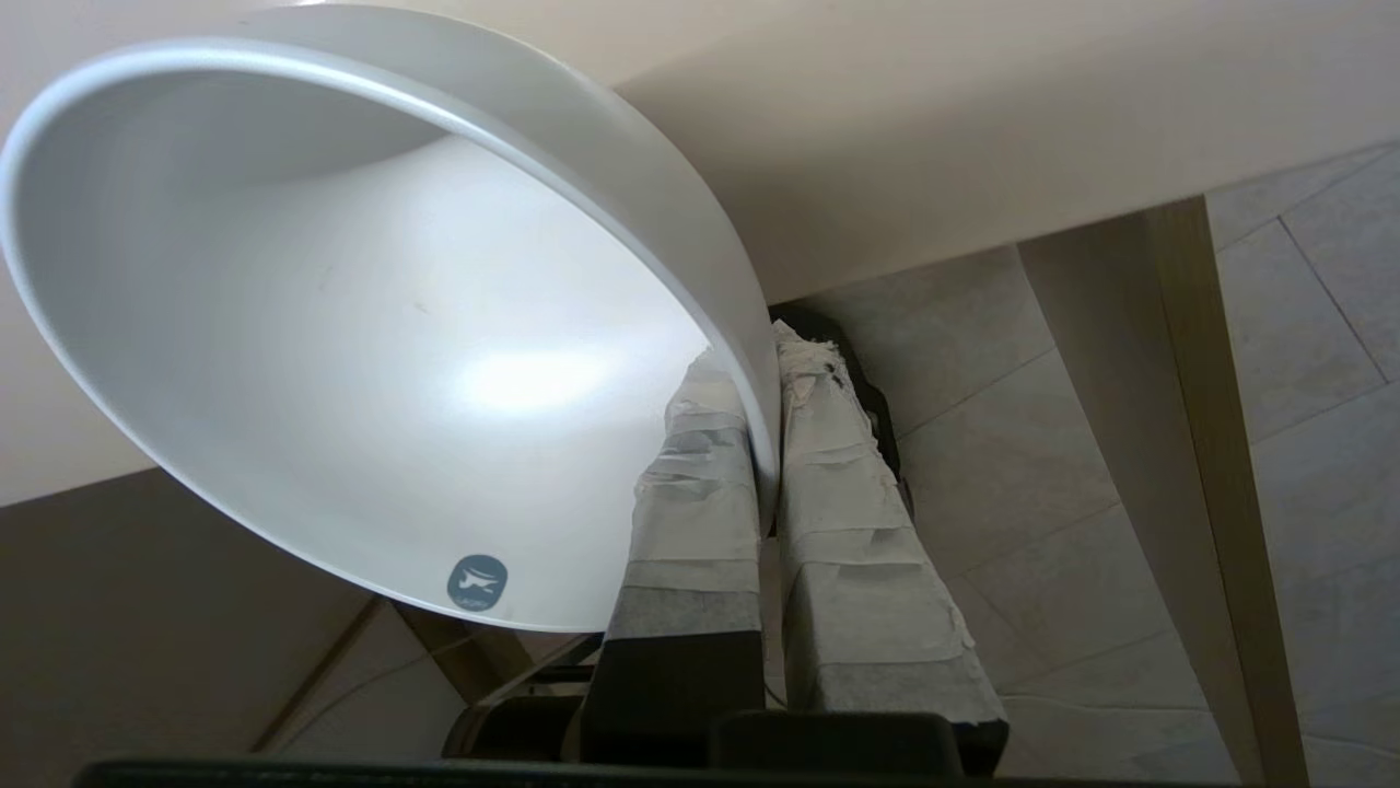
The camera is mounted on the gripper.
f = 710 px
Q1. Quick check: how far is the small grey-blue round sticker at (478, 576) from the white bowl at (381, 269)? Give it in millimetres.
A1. 69 millimetres.

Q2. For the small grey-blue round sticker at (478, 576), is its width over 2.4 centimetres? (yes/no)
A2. No.

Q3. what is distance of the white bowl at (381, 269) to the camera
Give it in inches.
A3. 5.6 inches.

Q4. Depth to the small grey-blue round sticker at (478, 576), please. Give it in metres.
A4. 0.157 metres.

